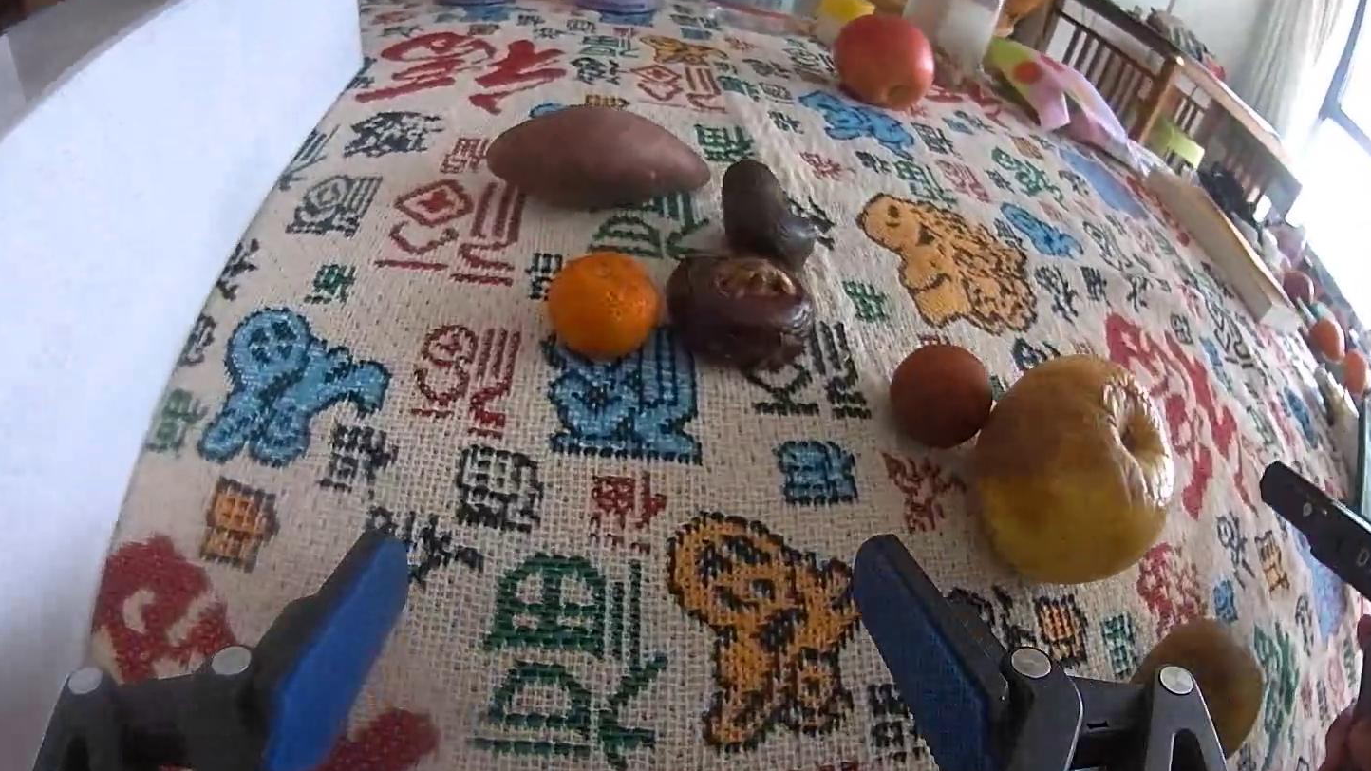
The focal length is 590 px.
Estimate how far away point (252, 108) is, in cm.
17.9
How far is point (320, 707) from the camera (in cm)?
7.0
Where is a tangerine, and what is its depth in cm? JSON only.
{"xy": [604, 303], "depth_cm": 15.7}
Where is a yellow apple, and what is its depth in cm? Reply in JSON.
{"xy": [1077, 469], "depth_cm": 10.7}
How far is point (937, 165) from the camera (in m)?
0.29
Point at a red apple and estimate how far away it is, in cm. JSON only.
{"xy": [884, 61], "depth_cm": 30.4}
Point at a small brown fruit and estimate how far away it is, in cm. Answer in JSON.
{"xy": [941, 395], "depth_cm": 14.9}
